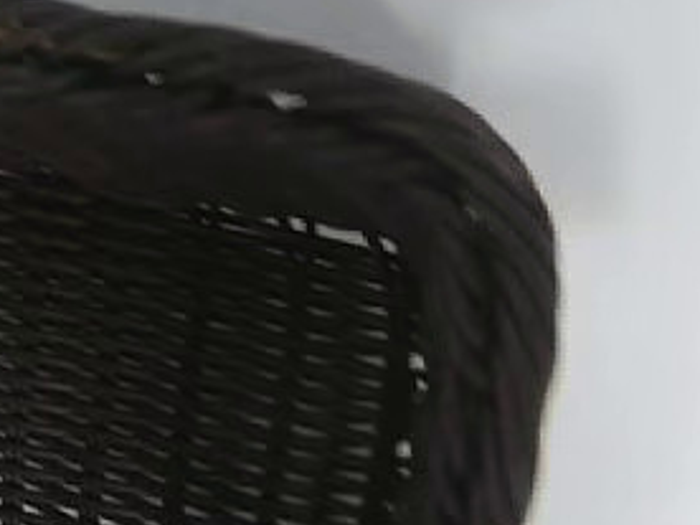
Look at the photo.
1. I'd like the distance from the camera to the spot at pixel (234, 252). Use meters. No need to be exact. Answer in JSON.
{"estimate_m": 0.33}
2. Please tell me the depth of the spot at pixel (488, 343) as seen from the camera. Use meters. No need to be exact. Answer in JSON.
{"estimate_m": 0.21}
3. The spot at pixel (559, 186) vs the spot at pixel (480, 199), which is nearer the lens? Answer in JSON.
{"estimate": "spot at pixel (480, 199)"}
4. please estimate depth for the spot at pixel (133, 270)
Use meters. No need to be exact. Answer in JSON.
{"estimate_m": 0.34}
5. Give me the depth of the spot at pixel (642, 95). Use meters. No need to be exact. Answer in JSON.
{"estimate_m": 0.31}
